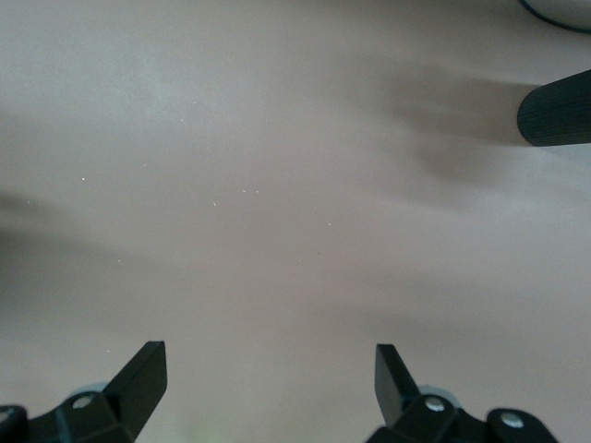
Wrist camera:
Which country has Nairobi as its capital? Kenya
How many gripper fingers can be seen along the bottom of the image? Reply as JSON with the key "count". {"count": 2}
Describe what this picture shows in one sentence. A robot gripper's two black fingers reach in from the bottom over a plain pale surface, with a dark cylindrical object partly in view at the upper right.
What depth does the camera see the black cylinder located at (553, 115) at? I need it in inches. 18.4 inches
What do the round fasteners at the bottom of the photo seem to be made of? Silvery metal
